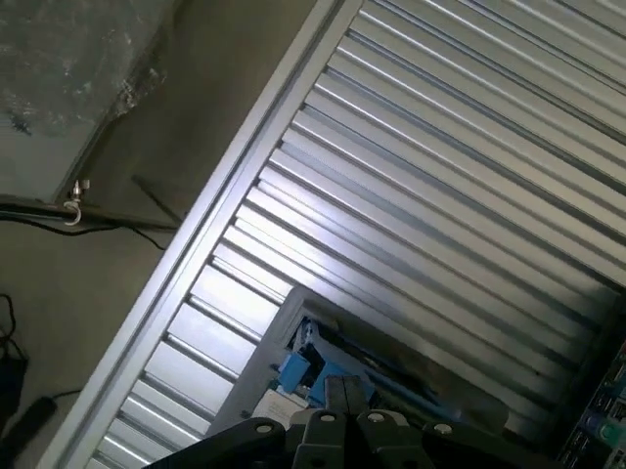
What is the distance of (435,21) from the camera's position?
1.144ft

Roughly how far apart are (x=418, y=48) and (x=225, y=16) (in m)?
1.11

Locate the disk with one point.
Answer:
(319,391)

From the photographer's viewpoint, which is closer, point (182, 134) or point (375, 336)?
point (375, 336)

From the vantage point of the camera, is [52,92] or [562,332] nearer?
[562,332]

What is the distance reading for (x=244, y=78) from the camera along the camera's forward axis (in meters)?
1.21

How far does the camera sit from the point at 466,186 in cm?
33.8

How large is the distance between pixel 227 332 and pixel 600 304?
1.069 feet

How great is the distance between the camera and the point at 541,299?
1.090ft

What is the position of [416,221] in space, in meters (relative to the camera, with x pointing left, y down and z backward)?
(-0.091, -0.016, -0.338)

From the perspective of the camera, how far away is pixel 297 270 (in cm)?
33.8

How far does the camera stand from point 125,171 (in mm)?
1205

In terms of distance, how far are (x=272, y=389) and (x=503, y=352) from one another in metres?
0.20

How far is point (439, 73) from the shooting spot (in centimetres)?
34.5

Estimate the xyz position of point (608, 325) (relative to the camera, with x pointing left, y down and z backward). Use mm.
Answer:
(-248, 73, -318)

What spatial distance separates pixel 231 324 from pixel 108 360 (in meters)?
0.11

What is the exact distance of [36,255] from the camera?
3.914 feet

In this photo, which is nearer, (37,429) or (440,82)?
(440,82)
